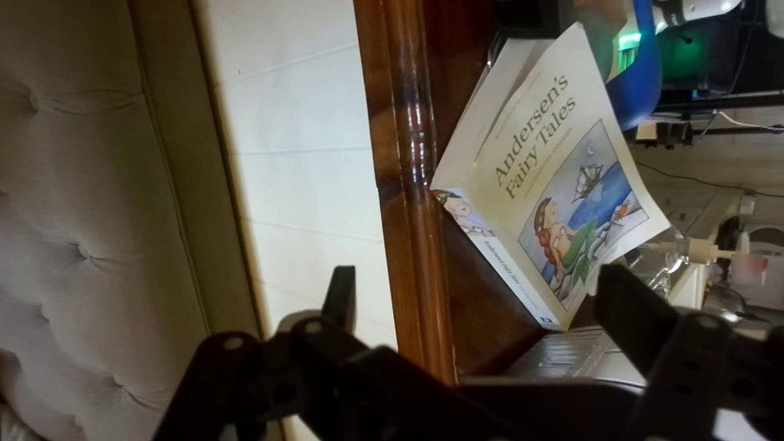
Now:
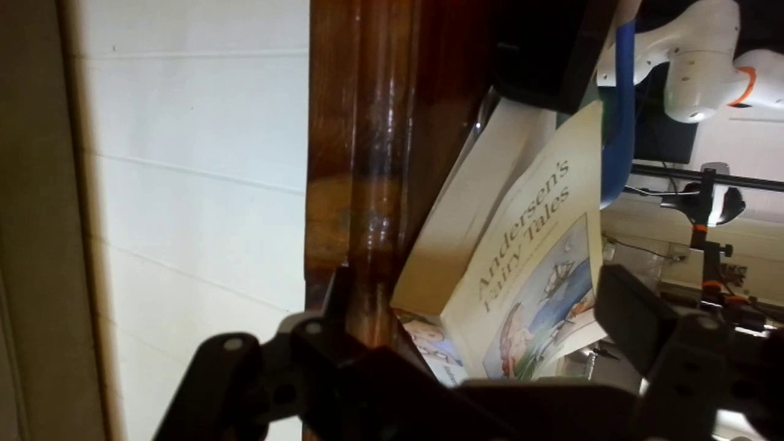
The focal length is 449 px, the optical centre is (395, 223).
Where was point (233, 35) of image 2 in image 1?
[317, 41]
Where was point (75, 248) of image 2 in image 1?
[231, 226]
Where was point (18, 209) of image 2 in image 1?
[193, 199]
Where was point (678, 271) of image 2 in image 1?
out of view
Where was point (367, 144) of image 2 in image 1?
[401, 84]
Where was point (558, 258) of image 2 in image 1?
[582, 161]
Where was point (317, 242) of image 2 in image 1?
[380, 159]
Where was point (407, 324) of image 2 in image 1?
[445, 204]
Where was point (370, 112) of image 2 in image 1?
[399, 62]
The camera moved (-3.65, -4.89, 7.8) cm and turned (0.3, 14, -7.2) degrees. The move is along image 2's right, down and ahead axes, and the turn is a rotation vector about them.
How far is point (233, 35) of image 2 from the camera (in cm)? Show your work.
Same point in image 1: (317, 41)
Lens distortion: small
With the camera's turn undone = (317, 41) rotated by (-0.3, -14, 7.2) degrees = (223, 15)
Disparity in y = 15 - 35 = -20 px
Pixels from centre = 15 - 223 = -208 px
Depth = (focal length · move down - pixels from centre · move ahead) / disparity = (449 · (-4.89) - (-208) · 7.8) / (-20) = (-2195.61 - (-1622.4)) / (-20) = -573.21 / (-20) = 28.7 cm
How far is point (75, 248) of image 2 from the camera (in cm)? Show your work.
Same point in image 1: (231, 226)
Lens distortion: small
With the camera's turn undone = (231, 226) rotated by (-0.3, -14, 7.2) degrees = (93, 198)
Disparity in y = 198 - 248 = -50 px
Pixels from centre = 198 - 223 = -25 px
Depth = (focal length · move down - pixels from centre · move ahead) / disparity = (449 · (-4.89) - (-25) · 7.8) / (-50) = (-2195.61 - (-195)) / (-50) = -2000.61 / (-50) = 40.0 cm
